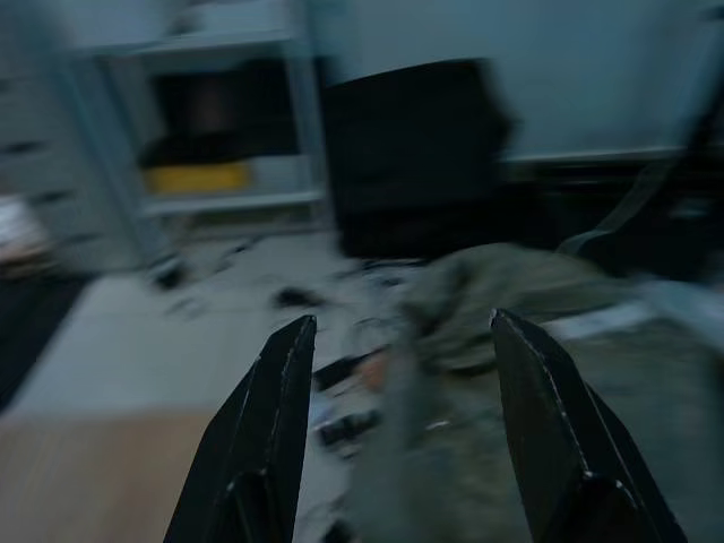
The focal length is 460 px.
Please report the distance between the lens and the spot at pixel (539, 344).
a) 170 mm
b) 93 mm
c) 51 mm
d) 28 mm
b
How far do you reckon the spot at pixel (338, 359) is from the spot at pixel (539, 344)?
a) 1576 mm
b) 469 mm
c) 1052 mm
d) 702 mm
c
Give me the depth of the spot at pixel (433, 458).
a) 283 mm
b) 538 mm
c) 1021 mm
b
What is the Euclidean distance between the spot at pixel (433, 458) and the spot at pixel (438, 301)?
a) 186 mm
b) 330 mm
a
Range to the spot at pixel (464, 307)?
a) 582 mm
b) 312 mm
c) 1085 mm
a
Is the spot at pixel (609, 472) less than 40 mm from the camera?
a) Yes
b) No
b
What's the spatial distance between the spot at pixel (527, 268) and the spot at pixel (609, 472)?
a) 550 mm
b) 316 mm
a
